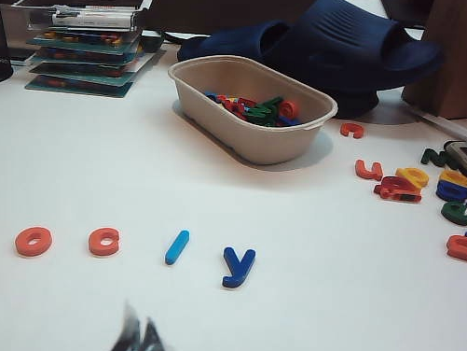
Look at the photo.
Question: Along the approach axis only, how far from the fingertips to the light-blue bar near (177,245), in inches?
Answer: 6.6 in

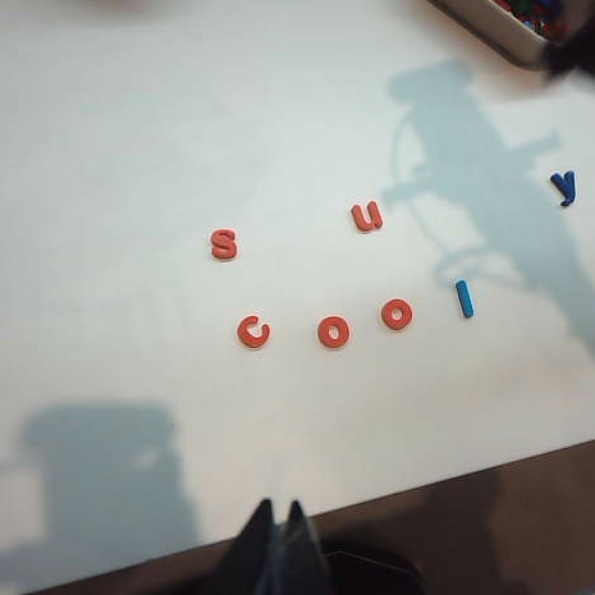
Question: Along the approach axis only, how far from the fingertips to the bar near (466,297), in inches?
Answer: 14.2 in

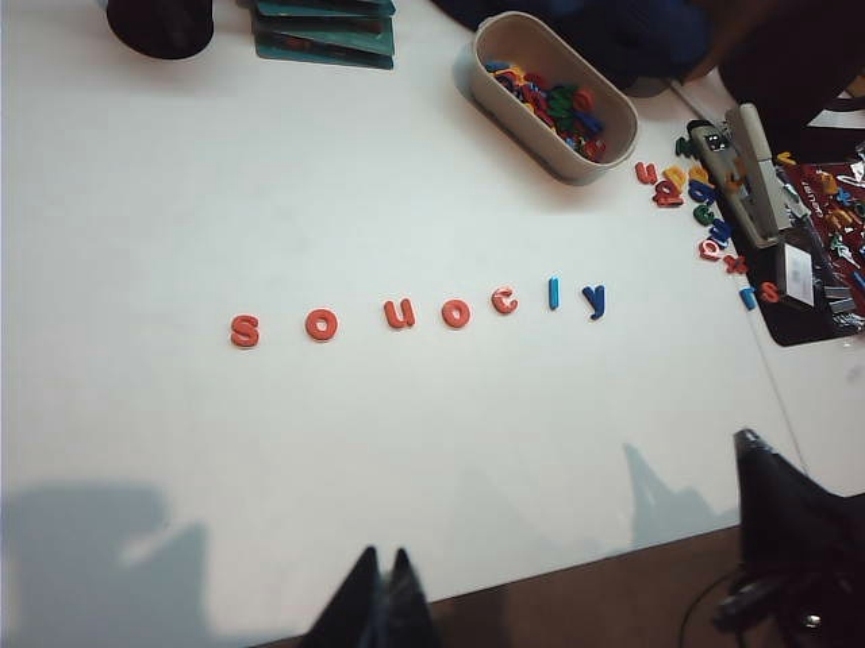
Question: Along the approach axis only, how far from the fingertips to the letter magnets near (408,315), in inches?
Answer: 15.2 in

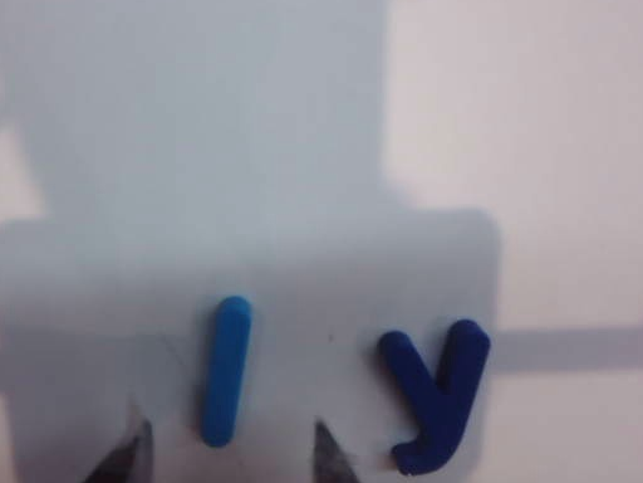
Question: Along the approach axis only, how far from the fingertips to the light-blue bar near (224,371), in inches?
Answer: 0.9 in

